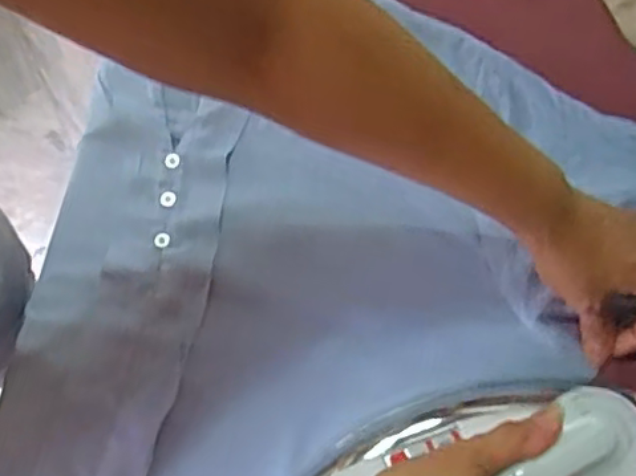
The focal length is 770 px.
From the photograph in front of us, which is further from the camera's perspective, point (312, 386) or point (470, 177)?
point (312, 386)

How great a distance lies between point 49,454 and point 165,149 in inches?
9.14

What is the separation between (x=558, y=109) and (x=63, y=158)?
1078 millimetres

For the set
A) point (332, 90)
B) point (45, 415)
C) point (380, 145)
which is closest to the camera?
point (332, 90)

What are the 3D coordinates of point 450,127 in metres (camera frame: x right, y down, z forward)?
(0.067, -0.057, 0.394)

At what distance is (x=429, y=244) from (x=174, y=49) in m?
0.284

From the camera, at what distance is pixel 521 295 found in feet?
1.753

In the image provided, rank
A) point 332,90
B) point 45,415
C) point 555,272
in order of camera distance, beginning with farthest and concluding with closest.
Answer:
point 45,415 → point 555,272 → point 332,90

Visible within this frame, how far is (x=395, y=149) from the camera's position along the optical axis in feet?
1.315

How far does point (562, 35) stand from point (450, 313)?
247 millimetres

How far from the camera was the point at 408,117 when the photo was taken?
38.2cm

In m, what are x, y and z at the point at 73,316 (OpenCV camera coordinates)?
(-0.174, 0.055, 0.540)

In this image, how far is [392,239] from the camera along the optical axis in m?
0.547

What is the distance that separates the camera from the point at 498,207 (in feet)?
1.445

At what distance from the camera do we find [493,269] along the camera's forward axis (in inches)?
21.28

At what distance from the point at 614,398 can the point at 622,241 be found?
9.8 cm

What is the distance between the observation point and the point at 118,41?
0.307 m

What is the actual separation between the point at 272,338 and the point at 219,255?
7.0 cm

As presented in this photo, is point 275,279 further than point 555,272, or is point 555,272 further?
point 275,279

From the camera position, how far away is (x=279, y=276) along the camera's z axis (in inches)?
21.23

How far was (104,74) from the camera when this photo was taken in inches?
22.93

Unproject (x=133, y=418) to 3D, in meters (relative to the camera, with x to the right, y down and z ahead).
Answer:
(-0.126, 0.122, 0.520)
